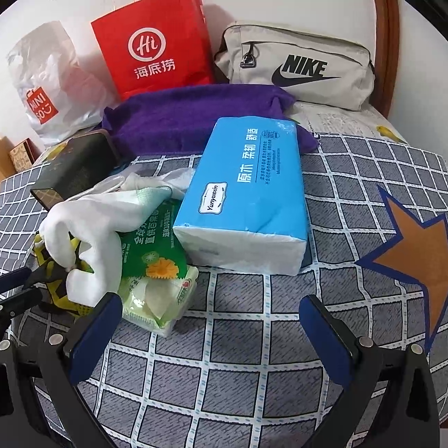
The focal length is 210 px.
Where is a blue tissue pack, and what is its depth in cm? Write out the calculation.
Location: (246, 196)
Endpoints: (189, 186), (305, 201)
Span in pixels = √((305 − 189)² + (201 − 186)²) = 117 px
True span ≈ 8.3 cm
Depth = focal length × true span ÷ span in pixels = 210 × 8.3 ÷ 117 = 14.9 cm
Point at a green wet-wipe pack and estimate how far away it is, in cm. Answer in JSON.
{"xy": [158, 276], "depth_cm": 13.9}
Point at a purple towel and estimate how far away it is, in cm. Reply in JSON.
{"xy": [191, 113], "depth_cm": 34.5}
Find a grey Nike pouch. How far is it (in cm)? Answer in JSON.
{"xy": [298, 65], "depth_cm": 28.7}
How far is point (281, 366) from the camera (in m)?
0.119
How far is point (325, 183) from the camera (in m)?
0.207
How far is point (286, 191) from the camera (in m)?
0.136
